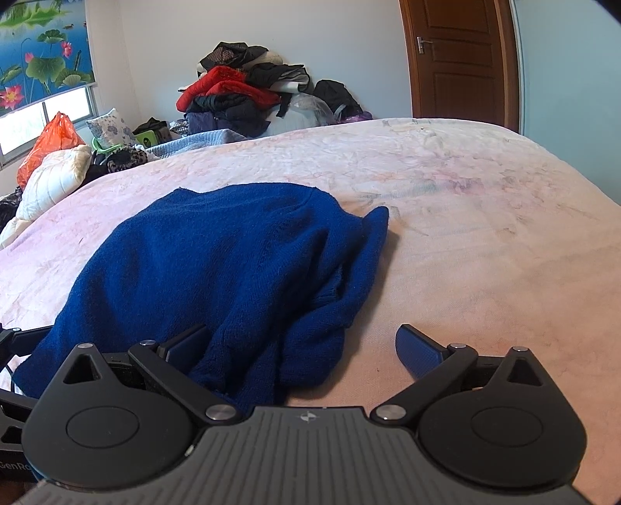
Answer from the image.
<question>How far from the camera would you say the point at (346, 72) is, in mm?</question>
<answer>1899 mm</answer>
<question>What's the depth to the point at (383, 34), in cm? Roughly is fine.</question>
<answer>165 cm</answer>
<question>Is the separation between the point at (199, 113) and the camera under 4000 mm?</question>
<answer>yep</answer>
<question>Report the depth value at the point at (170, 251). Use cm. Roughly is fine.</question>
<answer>19 cm</answer>
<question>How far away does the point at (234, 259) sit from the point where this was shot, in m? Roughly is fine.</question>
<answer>0.16 m</answer>
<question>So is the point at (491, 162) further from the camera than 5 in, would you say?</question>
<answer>yep</answer>
